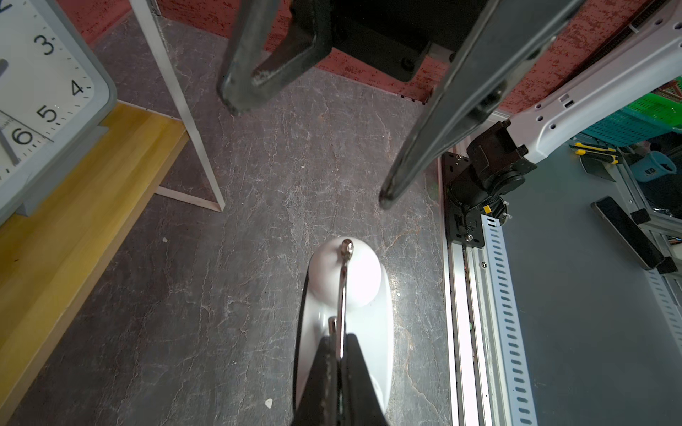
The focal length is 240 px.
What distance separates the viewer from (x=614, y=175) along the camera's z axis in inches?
24.97

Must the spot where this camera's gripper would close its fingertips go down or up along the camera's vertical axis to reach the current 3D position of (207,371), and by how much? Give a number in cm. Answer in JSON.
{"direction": "down", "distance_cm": 12.6}

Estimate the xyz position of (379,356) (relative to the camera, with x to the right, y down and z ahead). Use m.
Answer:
(0.018, 0.061, 0.107)

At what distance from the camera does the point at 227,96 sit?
91 millimetres

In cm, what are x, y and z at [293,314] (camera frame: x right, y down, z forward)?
(-6.1, 13.2, 32.7)

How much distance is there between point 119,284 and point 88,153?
17.8cm

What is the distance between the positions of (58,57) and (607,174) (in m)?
1.022

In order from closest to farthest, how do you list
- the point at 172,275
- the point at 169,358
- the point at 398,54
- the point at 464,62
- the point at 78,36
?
the point at 464,62, the point at 398,54, the point at 78,36, the point at 169,358, the point at 172,275

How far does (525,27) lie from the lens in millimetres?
67

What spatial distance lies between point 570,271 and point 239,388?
59.7 centimetres

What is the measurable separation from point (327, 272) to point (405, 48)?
109 mm

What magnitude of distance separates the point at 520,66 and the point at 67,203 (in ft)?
0.942

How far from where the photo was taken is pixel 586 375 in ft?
1.231

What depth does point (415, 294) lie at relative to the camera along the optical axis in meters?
0.377

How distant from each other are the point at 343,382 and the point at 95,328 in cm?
35.6

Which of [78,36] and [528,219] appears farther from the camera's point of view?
[528,219]

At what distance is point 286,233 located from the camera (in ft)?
1.231

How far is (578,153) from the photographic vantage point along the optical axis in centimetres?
63.7

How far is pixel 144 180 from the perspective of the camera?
19.9 centimetres

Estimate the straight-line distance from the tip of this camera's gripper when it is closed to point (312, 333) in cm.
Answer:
1.8

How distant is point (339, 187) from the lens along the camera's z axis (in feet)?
1.426

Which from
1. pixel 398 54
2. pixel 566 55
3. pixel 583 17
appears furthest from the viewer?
pixel 566 55

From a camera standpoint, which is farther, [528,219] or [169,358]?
[528,219]

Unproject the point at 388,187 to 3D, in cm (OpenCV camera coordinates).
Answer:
(1.7, -0.8, 8.1)

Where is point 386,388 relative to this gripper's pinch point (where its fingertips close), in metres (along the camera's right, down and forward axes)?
(0.021, 0.023, 0.010)

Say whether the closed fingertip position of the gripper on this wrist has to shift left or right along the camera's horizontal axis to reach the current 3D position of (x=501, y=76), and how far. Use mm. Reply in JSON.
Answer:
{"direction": "right", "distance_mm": 48}

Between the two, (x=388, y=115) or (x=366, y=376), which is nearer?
(x=366, y=376)
